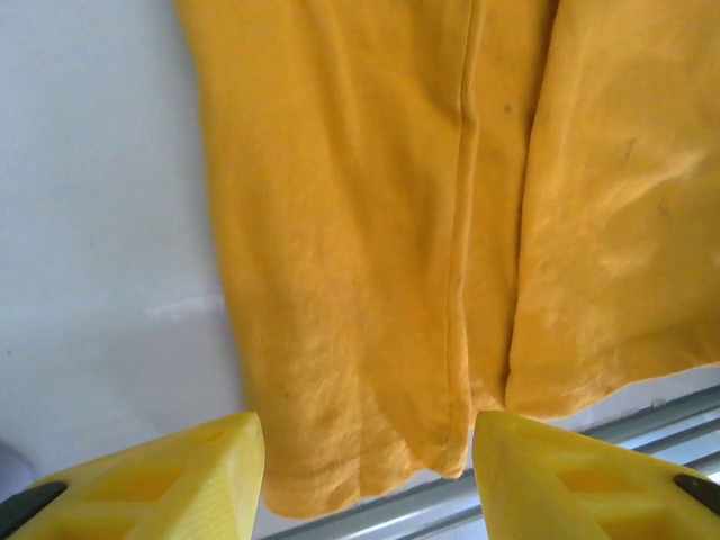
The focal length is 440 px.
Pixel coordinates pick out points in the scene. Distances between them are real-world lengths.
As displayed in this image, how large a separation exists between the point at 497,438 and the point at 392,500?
0.139 metres

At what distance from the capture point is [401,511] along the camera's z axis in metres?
0.198

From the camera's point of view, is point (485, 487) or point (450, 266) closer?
point (485, 487)

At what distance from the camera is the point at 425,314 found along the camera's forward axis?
0.522 ft

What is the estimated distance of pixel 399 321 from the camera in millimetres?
157

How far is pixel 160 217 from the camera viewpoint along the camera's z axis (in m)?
0.123

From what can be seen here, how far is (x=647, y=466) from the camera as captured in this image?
2.60 inches

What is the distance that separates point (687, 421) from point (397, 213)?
0.757 feet

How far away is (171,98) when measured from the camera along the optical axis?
114mm

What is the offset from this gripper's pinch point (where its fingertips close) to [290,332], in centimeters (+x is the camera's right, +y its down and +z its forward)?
(-2.4, -1.5, 4.8)

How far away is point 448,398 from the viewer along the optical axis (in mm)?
171

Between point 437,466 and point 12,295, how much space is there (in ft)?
0.512

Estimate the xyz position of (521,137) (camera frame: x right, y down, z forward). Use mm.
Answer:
(53, -43, 145)

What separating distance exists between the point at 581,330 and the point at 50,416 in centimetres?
19.4

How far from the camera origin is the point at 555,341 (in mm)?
180

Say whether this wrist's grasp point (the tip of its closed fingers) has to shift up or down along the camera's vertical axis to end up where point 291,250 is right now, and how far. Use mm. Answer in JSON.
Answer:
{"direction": "up", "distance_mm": 41}

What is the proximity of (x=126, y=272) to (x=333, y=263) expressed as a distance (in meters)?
0.060

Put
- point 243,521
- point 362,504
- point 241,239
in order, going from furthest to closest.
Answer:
point 362,504 > point 241,239 > point 243,521

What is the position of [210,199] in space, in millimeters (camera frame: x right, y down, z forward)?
(-42, -19, 123)

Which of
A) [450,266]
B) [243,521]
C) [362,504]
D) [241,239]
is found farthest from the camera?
[362,504]

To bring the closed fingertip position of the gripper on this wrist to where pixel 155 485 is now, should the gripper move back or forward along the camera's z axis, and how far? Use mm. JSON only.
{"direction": "back", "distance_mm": 21}

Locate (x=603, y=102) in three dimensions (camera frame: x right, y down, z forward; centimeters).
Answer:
(8.4, -5.7, 15.1)

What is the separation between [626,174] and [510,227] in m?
0.050

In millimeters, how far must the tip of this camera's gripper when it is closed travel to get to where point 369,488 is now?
92

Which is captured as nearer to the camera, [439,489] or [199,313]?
[199,313]

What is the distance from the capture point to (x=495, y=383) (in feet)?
0.602
